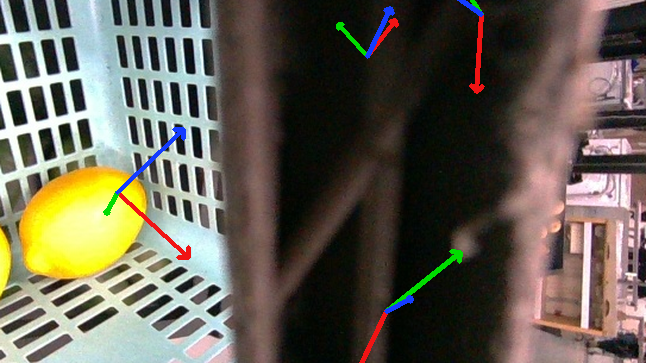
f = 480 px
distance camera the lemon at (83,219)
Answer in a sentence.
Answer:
The camera depth at the lemon at (83,219) is 11.2in.
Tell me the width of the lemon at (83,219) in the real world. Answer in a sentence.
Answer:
The lemon at (83,219) has a width of 3.0in.
